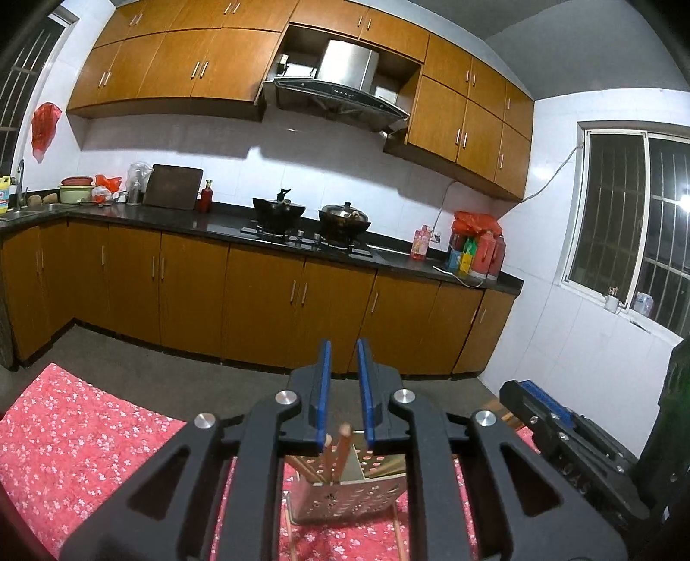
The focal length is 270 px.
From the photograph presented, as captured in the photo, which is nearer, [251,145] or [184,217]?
[184,217]

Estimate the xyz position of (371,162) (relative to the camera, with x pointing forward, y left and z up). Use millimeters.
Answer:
(1748, -193, 851)

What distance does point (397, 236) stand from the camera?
6.393 ft

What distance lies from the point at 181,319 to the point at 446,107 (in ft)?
6.74

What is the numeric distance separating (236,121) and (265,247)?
1.02m

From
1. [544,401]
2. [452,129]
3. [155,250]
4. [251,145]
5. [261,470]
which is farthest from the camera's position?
[251,145]

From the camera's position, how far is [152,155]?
1.37m

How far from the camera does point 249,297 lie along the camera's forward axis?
1280 mm

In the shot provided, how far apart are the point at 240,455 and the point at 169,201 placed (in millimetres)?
1905

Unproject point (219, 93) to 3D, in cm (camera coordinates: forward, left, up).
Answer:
(107.9, 69.4, 104.5)

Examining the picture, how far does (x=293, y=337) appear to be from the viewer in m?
1.41

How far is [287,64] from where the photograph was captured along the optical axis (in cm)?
136.8

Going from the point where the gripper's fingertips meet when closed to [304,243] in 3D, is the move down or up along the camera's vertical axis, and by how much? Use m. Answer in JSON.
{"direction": "up", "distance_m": 0.233}

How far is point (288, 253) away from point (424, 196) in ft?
3.99

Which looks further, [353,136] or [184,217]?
[353,136]

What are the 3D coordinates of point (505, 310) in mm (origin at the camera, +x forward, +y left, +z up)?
(1698, -1197, -212)

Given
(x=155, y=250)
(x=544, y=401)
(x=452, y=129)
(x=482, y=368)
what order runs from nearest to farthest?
(x=544, y=401), (x=155, y=250), (x=452, y=129), (x=482, y=368)

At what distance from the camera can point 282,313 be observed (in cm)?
134.6

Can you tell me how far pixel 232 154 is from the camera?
1.53 meters

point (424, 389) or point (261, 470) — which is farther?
point (424, 389)

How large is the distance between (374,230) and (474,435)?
1893mm

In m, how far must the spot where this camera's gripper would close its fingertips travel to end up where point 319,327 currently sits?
1.31

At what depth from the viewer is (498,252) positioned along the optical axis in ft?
5.86

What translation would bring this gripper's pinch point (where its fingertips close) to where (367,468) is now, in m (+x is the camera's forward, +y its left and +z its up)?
(0.110, -0.026, -0.171)

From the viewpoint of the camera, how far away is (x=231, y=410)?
107.5cm

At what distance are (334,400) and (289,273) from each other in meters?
0.73

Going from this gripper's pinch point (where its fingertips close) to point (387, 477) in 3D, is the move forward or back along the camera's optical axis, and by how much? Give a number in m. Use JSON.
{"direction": "forward", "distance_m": 0.072}
